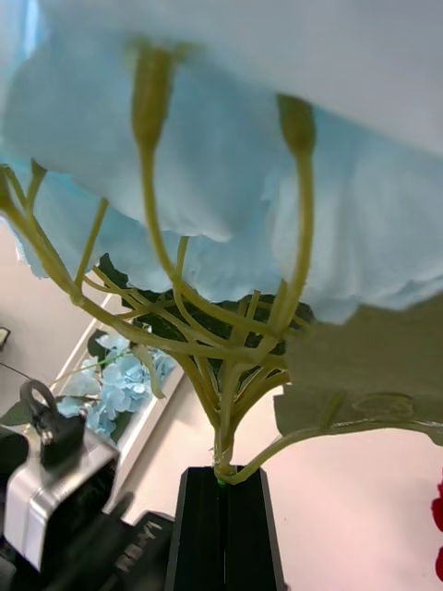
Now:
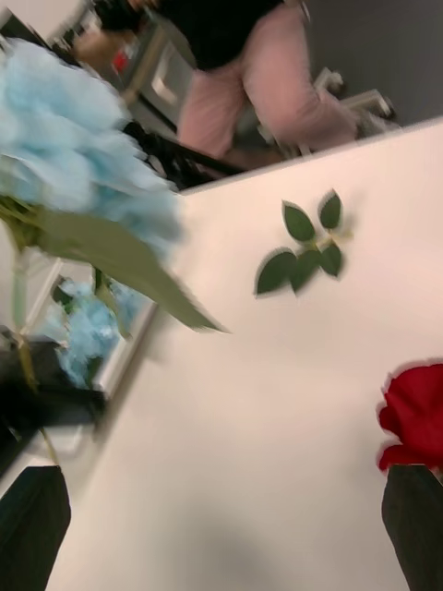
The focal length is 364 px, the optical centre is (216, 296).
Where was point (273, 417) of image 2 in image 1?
[310, 498]
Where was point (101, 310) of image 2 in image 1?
[136, 367]
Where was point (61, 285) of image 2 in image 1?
[98, 339]
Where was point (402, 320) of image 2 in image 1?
out of view
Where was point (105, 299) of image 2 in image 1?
[142, 358]
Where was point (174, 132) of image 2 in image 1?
hidden
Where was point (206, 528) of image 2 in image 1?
out of view
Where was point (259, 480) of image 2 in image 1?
[294, 569]
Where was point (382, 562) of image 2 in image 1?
out of view
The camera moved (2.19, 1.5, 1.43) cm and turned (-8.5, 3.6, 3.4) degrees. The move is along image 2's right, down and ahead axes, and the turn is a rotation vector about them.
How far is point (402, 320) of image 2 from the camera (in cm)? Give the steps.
Match in image 1: out of view, so can't triangulate
Estimated depth ≈ 33.3 cm
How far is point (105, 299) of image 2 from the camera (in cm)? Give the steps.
Match in image 1: (142, 358)
Lens distortion: small
With the camera's turn undone = (142, 358) rotated by (8.5, -3.6, -3.4) degrees = (121, 309)
Shift in x = 121 - 105 = 16 px
Pixels from centre = 121 - 216 = -95 px
Depth = (focal length · move right - pixels from centre · move ahead) / shift = (364 · 2.19 - (-95) · 1.43) / 16 = (797.16 - (-135.85)) / 16 = 933.01 / 16 = 58.3 cm
